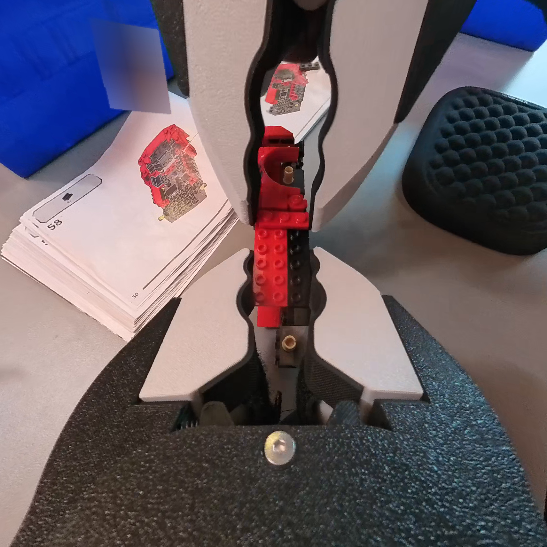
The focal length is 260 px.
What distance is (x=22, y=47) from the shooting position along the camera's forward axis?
171 millimetres

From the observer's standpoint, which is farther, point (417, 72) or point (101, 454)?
point (417, 72)

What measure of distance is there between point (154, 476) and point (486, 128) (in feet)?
1.074

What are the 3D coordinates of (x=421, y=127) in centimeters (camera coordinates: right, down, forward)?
(14.9, -14.6, 25.1)

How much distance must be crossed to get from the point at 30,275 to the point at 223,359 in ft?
0.624

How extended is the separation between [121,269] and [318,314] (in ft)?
0.497

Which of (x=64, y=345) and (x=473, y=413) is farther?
(x=64, y=345)

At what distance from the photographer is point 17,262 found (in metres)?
0.187

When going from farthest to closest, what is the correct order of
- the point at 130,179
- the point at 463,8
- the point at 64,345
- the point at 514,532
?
the point at 130,179, the point at 64,345, the point at 463,8, the point at 514,532

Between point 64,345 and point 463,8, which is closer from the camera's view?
point 463,8

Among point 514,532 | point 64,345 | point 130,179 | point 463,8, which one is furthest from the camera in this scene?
point 130,179

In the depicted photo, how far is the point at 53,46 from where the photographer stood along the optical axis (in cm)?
18.3

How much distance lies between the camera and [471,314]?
6.81 inches

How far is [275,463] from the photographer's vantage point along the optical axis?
5.0cm

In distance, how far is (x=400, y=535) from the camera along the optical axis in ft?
0.130

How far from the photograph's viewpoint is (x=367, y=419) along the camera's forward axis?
66 millimetres

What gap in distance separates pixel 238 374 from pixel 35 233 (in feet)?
0.707

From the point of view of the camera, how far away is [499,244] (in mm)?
187

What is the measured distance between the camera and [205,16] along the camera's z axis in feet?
0.256

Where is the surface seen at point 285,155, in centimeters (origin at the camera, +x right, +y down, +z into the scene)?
(0.7, -6.6, 14.2)

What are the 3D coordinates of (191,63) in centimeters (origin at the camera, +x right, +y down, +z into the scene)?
(-2.7, -7.1, 8.6)

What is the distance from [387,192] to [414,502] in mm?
218

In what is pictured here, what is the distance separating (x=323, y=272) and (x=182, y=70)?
0.289 feet
